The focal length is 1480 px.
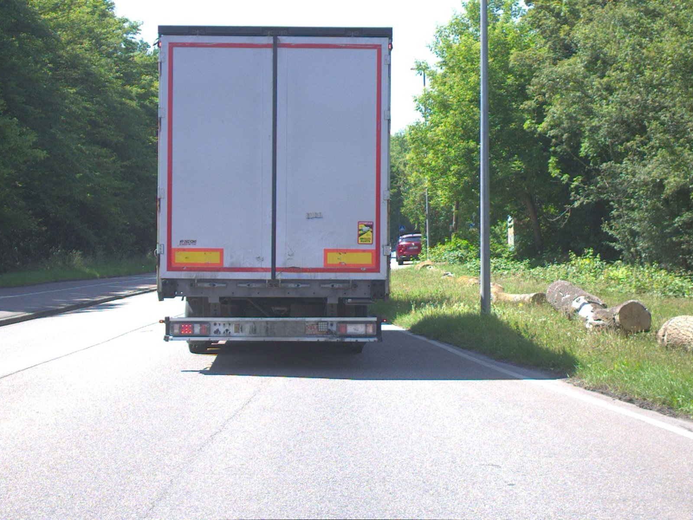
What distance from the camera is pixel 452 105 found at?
53476mm

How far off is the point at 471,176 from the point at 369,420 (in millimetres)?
40433

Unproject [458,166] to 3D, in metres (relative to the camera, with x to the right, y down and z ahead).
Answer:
(4.03, -3.32, 53.24)

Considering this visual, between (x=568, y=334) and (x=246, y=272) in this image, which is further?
(x=568, y=334)

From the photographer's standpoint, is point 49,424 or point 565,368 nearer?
point 49,424

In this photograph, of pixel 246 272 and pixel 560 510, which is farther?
pixel 246 272

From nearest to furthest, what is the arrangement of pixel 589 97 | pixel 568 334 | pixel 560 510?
1. pixel 560 510
2. pixel 568 334
3. pixel 589 97

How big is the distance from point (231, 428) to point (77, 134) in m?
50.2

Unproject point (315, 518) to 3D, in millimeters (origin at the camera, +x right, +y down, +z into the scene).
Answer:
(-164, 1384, 8022)

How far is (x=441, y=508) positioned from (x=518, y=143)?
1859 inches

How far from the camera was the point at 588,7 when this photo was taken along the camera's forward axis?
140 ft

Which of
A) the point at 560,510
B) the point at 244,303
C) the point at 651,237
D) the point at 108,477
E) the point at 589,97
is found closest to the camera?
the point at 560,510

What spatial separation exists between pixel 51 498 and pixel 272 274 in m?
7.24

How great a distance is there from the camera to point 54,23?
56.3 m

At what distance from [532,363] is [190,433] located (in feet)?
22.7

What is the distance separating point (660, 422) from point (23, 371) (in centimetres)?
755

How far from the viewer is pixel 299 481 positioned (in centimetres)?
922

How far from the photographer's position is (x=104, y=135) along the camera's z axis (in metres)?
67.4

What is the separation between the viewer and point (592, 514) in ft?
26.6

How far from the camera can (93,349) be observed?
19.6m

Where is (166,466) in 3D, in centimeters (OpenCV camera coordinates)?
(-119, 136, 986)

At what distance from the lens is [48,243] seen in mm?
64822

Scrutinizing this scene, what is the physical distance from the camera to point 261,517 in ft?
26.3
